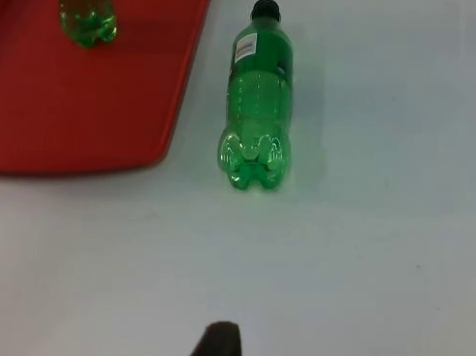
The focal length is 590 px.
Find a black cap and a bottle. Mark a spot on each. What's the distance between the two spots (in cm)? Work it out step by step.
Black cap: at (266, 9), depth ≈ 61.4 cm
Bottle: at (253, 150), depth ≈ 48.0 cm
Offset in the image plane ≈ 15.8 cm
Depth offset = 61.4 - 48.0 = 13.4 cm
Straight-line distance = sqrt(offset in the image plane^2 + depth offset^2) = sqrt(15.8^2 + 13.4^2) = 20.7 cm
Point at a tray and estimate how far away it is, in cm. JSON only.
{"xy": [48, 105], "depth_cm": 59.5}
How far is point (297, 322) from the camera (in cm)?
42.7
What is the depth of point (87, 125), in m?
0.572
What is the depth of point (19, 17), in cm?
70.0
